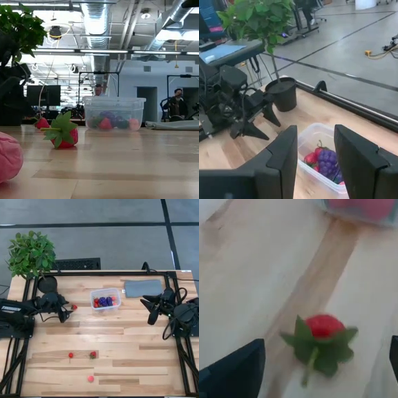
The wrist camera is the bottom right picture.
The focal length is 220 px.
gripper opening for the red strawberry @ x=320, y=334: 1.7 cm.
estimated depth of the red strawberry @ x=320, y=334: 12.6 cm.
